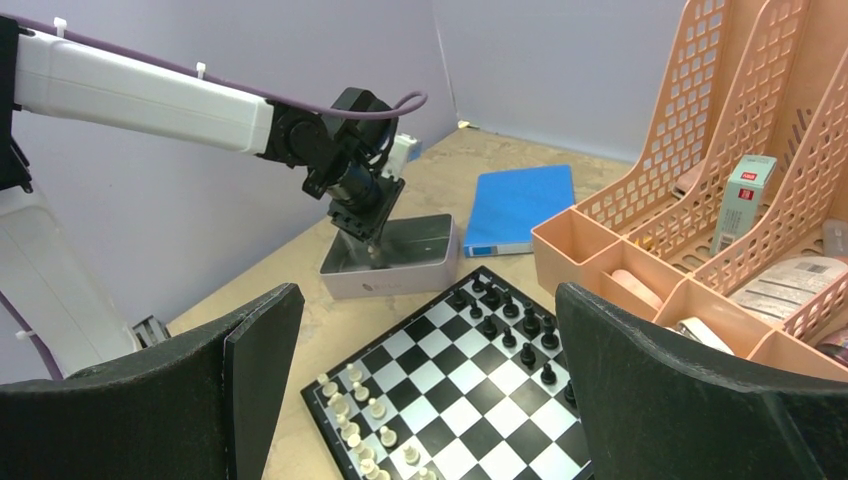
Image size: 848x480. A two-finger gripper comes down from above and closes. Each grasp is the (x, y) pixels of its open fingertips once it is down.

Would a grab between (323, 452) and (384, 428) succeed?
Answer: No

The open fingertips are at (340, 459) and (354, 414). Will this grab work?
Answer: Yes

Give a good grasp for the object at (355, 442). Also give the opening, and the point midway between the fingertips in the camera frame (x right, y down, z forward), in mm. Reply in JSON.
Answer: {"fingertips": [[345, 415], [363, 468]], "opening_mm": 65, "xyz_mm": [-79, 194, 436]}

